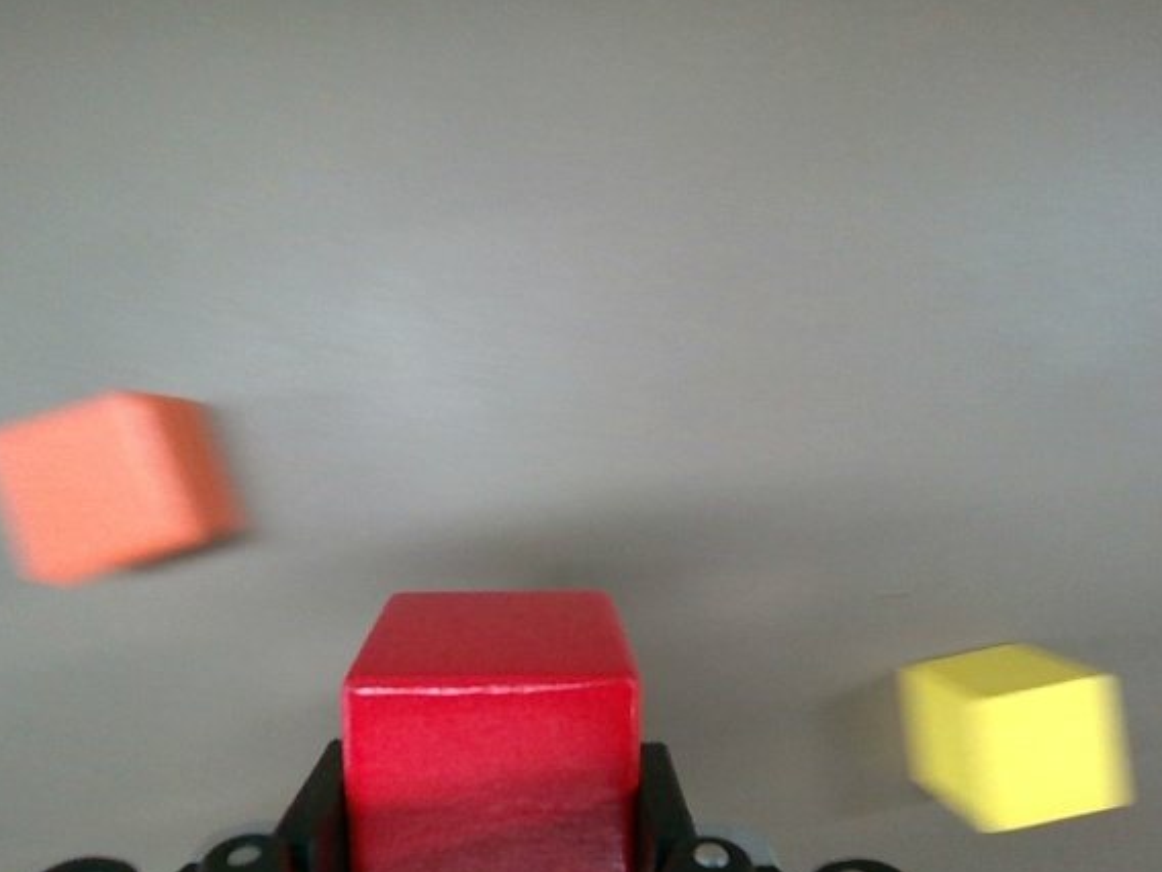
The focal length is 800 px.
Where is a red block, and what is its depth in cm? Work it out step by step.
Position in the image: (492, 750)
Edges: (344, 764), (639, 764)
Size in pixels = 639 - 344 = 295 px
True size ~ 4.9 cm
Depth = focal length * true size / size in pixels = 800 * 4.9 / 295 = 13.3 cm
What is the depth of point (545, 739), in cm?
13.0
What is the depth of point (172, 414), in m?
0.265
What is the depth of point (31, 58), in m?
0.281
